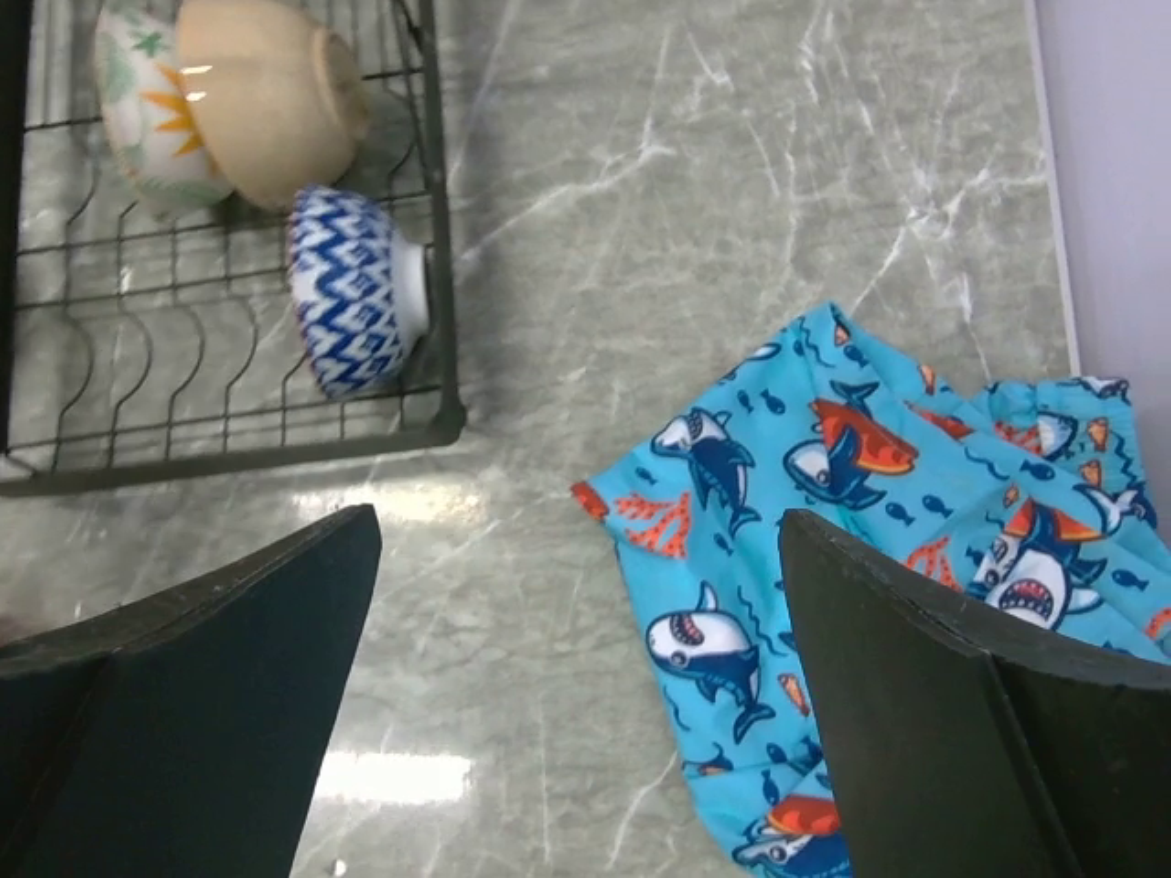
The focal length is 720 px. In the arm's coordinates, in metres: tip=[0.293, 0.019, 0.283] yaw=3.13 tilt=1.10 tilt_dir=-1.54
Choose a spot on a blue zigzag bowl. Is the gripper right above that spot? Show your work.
Blue zigzag bowl: at (355, 273)
Going straight down, the gripper lands at: (626, 569)
Error right in the picture: about -0.126 m
Error up in the picture: about 0.136 m
Picture right, in the arm's axes = (cos(yaw), sin(yaw)) = (cos(3.13), sin(3.13)) = (-1.000, 0.012)
Picture up, in the arm's axes = (-sin(yaw), cos(yaw)) = (-0.012, -1.000)
Move = error right * picture right + error up * picture up = -0.126 * (-1.000, 0.012) + 0.136 * (-0.012, -1.000) = (0.124, -0.138) m
Goal = tip + move = (0.293, 0.019) + (0.124, -0.138) = (0.417, -0.119) m
Length of the move = sqrt(0.124^2 + (-0.138)^2) = 0.186 m
Lined up (within 0.02 m)? 0.186 >= 0.02, so no
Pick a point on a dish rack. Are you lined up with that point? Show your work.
Dish rack: at (156, 364)
Going straight down, the gripper lands at: (626, 569)
Error right in the picture: about -0.294 m
Error up in the picture: about 0.125 m
Picture right, in the arm's axes = (cos(yaw), sin(yaw)) = (cos(3.13), sin(3.13)) = (-1.000, 0.012)
Picture up, in the arm's axes = (-sin(yaw), cos(yaw)) = (-0.012, -1.000)
Move = error right * picture right + error up * picture up = -0.294 * (-1.000, 0.012) + 0.125 * (-0.012, -1.000) = (0.292, -0.129) m
Goal = tip + move = (0.293, 0.019) + (0.292, -0.129) = (0.585, -0.110) m
Length of the move = sqrt(0.292^2 + (-0.129)^2) = 0.319 m
Lined up (within 0.02 m)? 0.319 >= 0.02, so no
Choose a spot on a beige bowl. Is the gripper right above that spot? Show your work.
Beige bowl: at (275, 92)
Going straight down, the gripper lands at: (626, 569)
Error right in the picture: about -0.179 m
Error up in the picture: about 0.240 m
Picture right, in the arm's axes = (cos(yaw), sin(yaw)) = (cos(3.13), sin(3.13)) = (-1.000, 0.012)
Picture up, in the arm's axes = (-sin(yaw), cos(yaw)) = (-0.012, -1.000)
Move = error right * picture right + error up * picture up = -0.179 * (-1.000, 0.012) + 0.240 * (-0.012, -1.000) = (0.176, -0.242) m
Goal = tip + move = (0.293, 0.019) + (0.176, -0.242) = (0.469, -0.223) m
Length of the move = sqrt(0.176^2 + (-0.242)^2) = 0.299 m
Lined up (within 0.02 m)? 0.299 >= 0.02, so no
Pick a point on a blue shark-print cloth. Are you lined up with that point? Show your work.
Blue shark-print cloth: at (1007, 492)
Going straight down, the gripper lands at: (626, 569)
Error right in the picture: about 0.195 m
Error up in the picture: about 0.037 m
Picture right, in the arm's axes = (cos(yaw), sin(yaw)) = (cos(3.13), sin(3.13)) = (-1.000, 0.012)
Picture up, in the arm's axes = (-sin(yaw), cos(yaw)) = (-0.012, -1.000)
Move = error right * picture right + error up * picture up = 0.195 * (-1.000, 0.012) + 0.037 * (-0.012, -1.000) = (-0.195, -0.035) m
Goal = tip + move = (0.293, 0.019) + (-0.195, -0.035) = (0.098, -0.016) m
Length of the move = sqrt((-0.195)^2 + (-0.035)^2) = 0.198 m
Lined up (within 0.02 m)? 0.198 >= 0.02, so no
